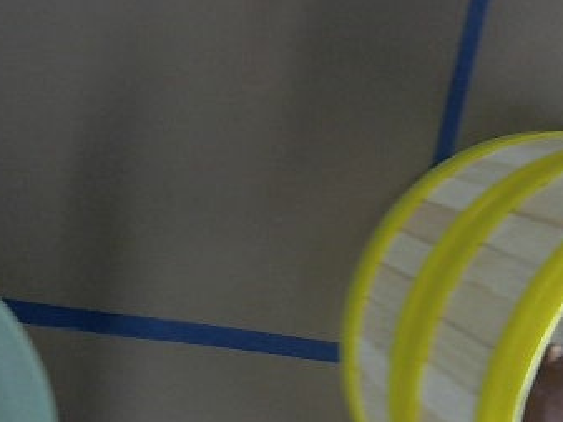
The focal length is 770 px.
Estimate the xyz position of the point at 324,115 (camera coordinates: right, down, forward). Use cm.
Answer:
(2.0, -4.4, 35.7)

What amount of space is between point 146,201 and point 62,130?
0.157 ft

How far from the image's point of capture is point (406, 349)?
31.5 cm

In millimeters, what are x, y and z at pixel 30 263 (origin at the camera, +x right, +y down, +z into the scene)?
(-108, 23, 328)

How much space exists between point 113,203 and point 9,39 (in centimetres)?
8.1

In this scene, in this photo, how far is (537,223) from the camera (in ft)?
0.946

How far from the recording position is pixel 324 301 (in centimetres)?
37.3

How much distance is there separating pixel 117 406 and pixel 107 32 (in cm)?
16.8

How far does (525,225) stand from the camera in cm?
29.1

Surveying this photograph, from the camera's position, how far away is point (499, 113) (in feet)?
1.263

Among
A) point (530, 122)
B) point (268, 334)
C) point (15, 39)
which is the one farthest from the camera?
point (530, 122)

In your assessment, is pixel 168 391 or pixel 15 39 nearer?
pixel 15 39

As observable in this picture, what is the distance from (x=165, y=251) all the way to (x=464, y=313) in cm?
13.4

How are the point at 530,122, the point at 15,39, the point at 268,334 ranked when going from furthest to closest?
the point at 530,122 > the point at 268,334 > the point at 15,39

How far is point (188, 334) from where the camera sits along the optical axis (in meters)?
0.356

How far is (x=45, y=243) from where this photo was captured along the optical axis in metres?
0.329

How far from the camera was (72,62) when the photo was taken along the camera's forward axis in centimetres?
31.9

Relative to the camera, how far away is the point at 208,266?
35.3cm

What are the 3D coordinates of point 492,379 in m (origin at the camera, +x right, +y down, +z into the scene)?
(0.072, 0.058, 0.269)

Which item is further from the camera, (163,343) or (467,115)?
(467,115)

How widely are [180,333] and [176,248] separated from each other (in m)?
0.040

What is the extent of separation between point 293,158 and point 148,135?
0.068m

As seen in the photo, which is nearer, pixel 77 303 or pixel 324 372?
pixel 77 303
